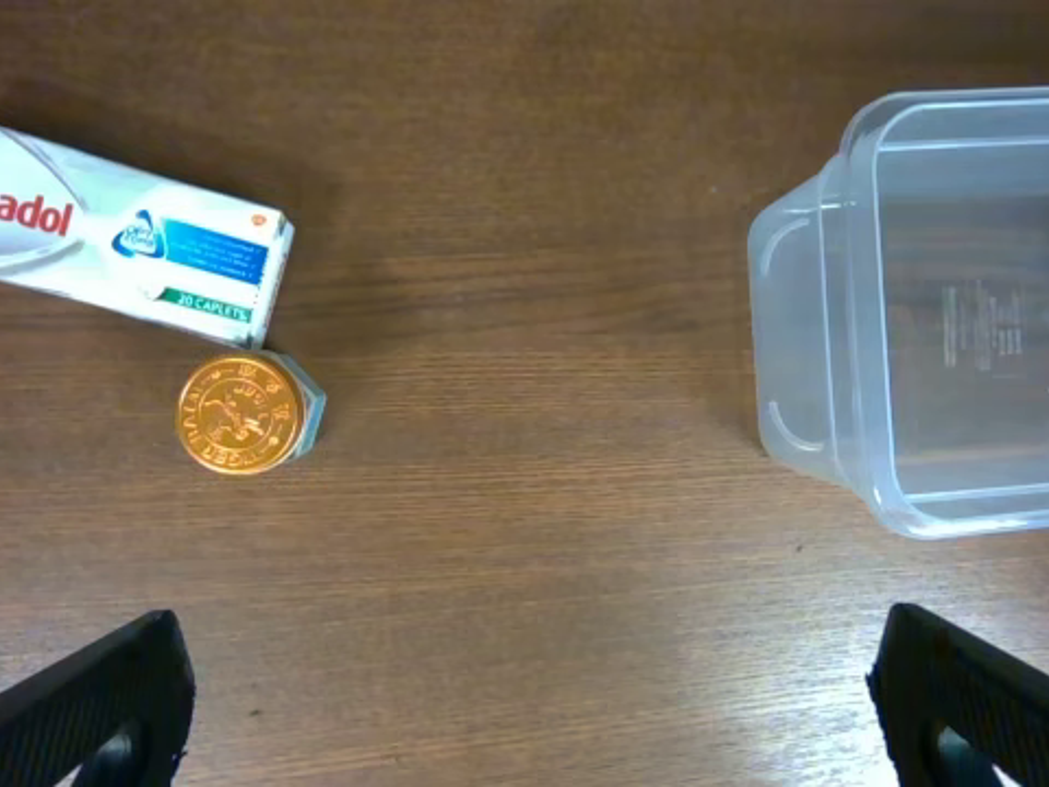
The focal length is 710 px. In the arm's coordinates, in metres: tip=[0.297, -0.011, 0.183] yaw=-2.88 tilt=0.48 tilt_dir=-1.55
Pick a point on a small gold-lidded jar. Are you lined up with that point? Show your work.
Small gold-lidded jar: pixel (248, 414)
Going straight down, the gripper lands at: (477, 483)
Gap right in the picture ≈ -0.075 m
Gap up in the picture ≈ 0.028 m
Picture right, in the arm's axes = (cos(yaw), sin(yaw)) = (cos(-2.88), sin(-2.88)) = (-0.966, -0.259)
Picture up, in the arm's axes = (-sin(yaw), cos(yaw)) = (0.259, -0.966)
Move = gap right × picture right + gap up × picture up = -0.075 × (-0.966, -0.259) + 0.028 × (0.259, -0.966) = (0.080, -0.008) m
New position = tip + move = (0.297, -0.011) + (0.080, -0.008) = (0.377, -0.019) m
Distance to move = √(0.080² + (-0.008)²) = 0.080 m
Lined up (within 0.02 m)? 0.080 ≥ 0.02, so no
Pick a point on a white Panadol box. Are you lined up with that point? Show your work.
White Panadol box: pixel (29, 215)
Going straight down, the gripper lands at: (477, 483)
Gap right in the picture ≈ -0.155 m
Gap up in the picture ≈ 0.095 m
Picture right, in the arm's axes = (cos(yaw), sin(yaw)) = (cos(-2.88), sin(-2.88)) = (-0.966, -0.259)
Picture up, in the arm's axes = (-sin(yaw), cos(yaw)) = (0.259, -0.966)
Move = gap right × picture right + gap up × picture up = -0.155 × (-0.966, -0.259) + 0.095 × (0.259, -0.966) = (0.174, -0.052) m
New position = tip + move = (0.297, -0.011) + (0.174, -0.052) = (0.471, -0.063) m
Distance to move = √(0.174² + (-0.052)²) = 0.182 m
Lined up (within 0.02 m)? 0.182 ≥ 0.02, so no
